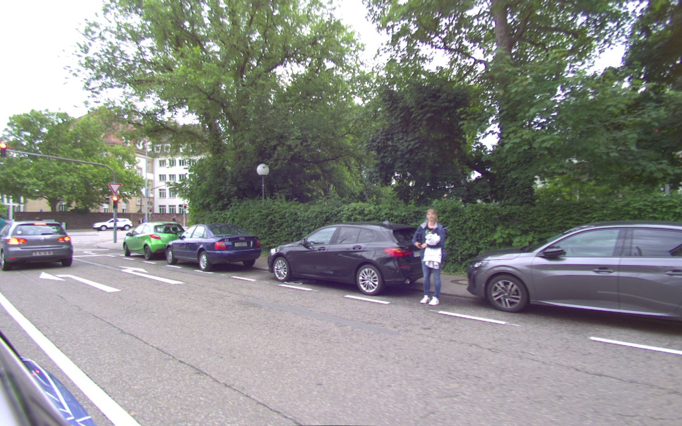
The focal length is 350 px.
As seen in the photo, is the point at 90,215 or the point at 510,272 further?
the point at 90,215

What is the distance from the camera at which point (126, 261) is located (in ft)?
45.1

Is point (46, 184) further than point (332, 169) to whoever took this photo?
Yes

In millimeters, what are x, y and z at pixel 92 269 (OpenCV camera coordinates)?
(-7643, 1770, 11156)

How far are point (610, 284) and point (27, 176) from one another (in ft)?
183

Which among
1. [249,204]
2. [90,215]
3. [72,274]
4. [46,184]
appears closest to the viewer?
[72,274]

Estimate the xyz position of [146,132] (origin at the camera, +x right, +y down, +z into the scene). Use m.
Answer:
(-11.04, -4.46, 20.62)

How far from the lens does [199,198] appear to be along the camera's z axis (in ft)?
58.4

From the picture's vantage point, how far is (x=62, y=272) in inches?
411

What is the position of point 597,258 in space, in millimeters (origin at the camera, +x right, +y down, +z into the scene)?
(3767, 660, 5089)

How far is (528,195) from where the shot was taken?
10242 millimetres

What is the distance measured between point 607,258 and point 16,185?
186 feet

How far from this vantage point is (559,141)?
264 inches

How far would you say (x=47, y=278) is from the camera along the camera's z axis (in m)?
9.27

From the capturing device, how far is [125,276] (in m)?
9.82

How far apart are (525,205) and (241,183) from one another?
12633mm

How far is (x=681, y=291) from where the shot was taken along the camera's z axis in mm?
4455

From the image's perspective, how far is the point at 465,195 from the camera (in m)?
10.4

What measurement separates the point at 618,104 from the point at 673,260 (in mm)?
3402

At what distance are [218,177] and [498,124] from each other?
51.7 feet

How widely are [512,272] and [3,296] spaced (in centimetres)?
957

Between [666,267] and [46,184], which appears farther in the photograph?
[46,184]

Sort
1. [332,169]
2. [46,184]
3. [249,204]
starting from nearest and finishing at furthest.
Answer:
1. [249,204]
2. [332,169]
3. [46,184]
